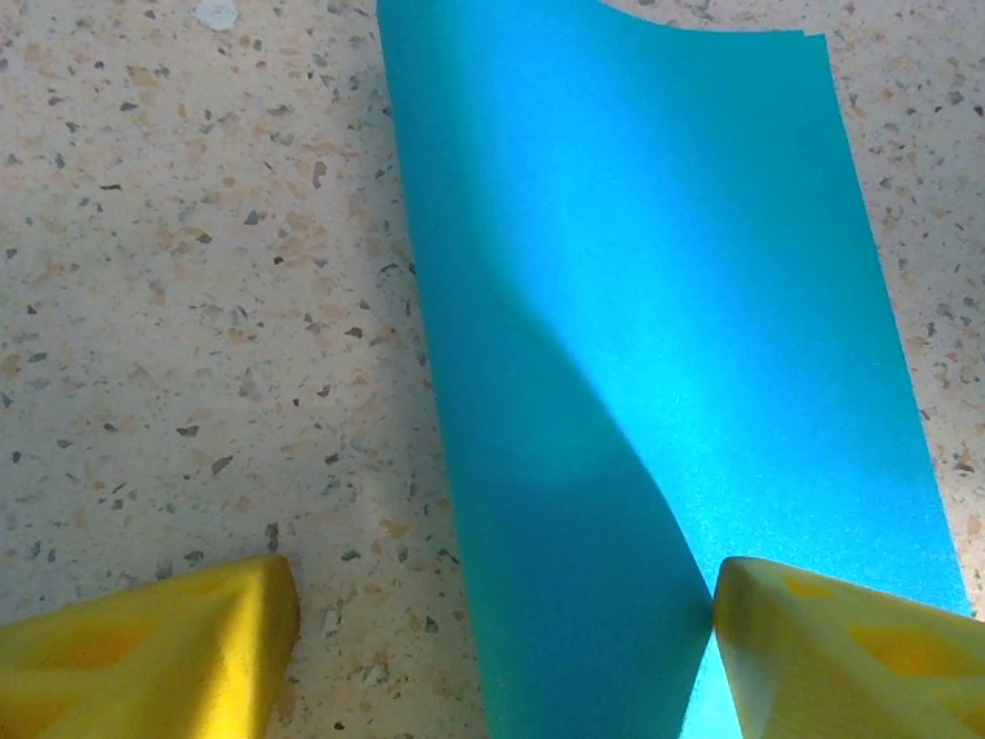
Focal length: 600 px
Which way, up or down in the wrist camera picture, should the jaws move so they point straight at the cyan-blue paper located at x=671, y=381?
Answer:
up
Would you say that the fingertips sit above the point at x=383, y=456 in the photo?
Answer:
no
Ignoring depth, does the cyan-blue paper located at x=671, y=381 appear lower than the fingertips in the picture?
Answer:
no
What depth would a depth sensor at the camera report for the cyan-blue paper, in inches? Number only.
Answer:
4
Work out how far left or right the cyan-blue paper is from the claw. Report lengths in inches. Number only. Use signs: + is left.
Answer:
-1
